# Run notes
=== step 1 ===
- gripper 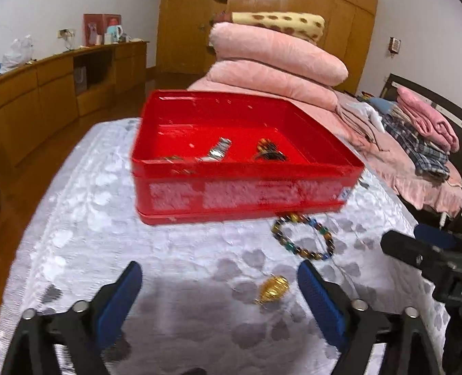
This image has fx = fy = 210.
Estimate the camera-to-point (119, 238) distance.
approximately 0.162 m
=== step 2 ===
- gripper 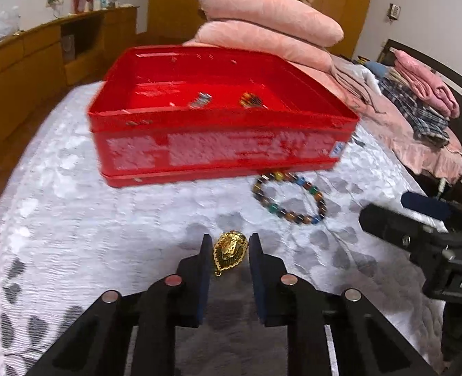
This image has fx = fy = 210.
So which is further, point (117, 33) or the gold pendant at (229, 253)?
point (117, 33)
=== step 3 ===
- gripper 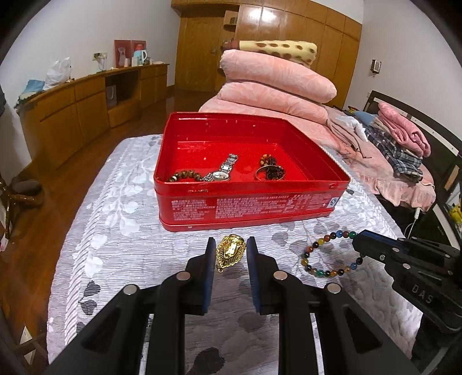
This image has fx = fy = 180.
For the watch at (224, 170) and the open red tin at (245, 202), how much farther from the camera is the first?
approximately 0.099 m
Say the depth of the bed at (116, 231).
approximately 0.173 m
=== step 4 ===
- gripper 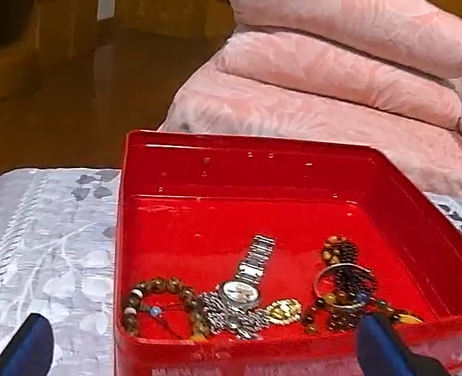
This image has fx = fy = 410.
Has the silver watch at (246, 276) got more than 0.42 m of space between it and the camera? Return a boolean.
false
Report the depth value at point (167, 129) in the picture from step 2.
approximately 0.132 m
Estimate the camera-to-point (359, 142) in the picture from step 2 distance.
approximately 0.289 m
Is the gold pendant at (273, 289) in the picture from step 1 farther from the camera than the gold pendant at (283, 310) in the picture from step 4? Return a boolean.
false
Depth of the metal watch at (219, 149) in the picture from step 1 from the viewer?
approximately 0.292 m
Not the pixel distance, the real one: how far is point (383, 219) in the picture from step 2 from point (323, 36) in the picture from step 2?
approximately 0.951 m
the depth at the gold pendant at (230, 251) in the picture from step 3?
approximately 0.125 m
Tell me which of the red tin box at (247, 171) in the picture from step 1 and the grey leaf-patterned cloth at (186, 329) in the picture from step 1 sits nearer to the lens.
the grey leaf-patterned cloth
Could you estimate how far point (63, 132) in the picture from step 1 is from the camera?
approximately 1.199 m
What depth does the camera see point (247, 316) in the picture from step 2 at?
approximately 0.112 m
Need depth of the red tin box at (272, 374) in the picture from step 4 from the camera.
approximately 0.185 m
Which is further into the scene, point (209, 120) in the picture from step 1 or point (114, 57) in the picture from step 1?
point (114, 57) in the picture from step 1
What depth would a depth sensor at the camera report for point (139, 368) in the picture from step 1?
approximately 0.086 m
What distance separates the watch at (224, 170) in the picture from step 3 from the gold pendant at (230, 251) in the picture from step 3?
approximately 0.174 m
